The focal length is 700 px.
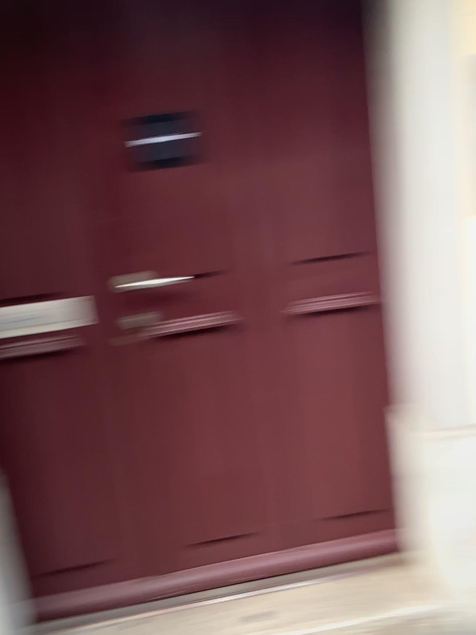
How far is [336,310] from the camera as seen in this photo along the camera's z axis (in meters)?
2.02

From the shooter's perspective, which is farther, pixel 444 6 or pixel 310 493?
pixel 310 493

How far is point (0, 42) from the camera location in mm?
1742

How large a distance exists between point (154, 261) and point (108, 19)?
2.05 ft

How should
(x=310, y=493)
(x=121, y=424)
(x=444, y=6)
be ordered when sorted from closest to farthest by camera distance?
1. (x=444, y=6)
2. (x=121, y=424)
3. (x=310, y=493)

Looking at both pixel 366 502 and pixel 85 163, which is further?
pixel 366 502

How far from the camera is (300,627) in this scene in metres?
1.95

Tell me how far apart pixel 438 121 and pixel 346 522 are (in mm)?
1235

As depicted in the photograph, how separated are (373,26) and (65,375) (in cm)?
123

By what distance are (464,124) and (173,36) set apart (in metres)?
0.78

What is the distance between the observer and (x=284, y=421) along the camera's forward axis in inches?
81.7

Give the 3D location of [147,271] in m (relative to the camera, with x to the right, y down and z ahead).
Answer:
(-0.25, -0.13, 1.92)

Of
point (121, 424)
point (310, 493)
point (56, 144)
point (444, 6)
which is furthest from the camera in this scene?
point (310, 493)

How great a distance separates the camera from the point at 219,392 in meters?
2.03

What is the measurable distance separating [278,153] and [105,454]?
98 centimetres

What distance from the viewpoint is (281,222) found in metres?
1.95

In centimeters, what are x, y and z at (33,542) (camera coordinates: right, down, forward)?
(-59, 65, 204)

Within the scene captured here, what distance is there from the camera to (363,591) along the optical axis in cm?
201

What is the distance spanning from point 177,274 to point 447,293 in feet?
2.42

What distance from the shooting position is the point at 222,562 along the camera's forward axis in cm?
214

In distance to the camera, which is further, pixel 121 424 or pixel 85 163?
pixel 121 424

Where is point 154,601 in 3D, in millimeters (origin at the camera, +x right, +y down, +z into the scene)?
(-249, 845, 2100)

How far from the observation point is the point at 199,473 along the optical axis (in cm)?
207
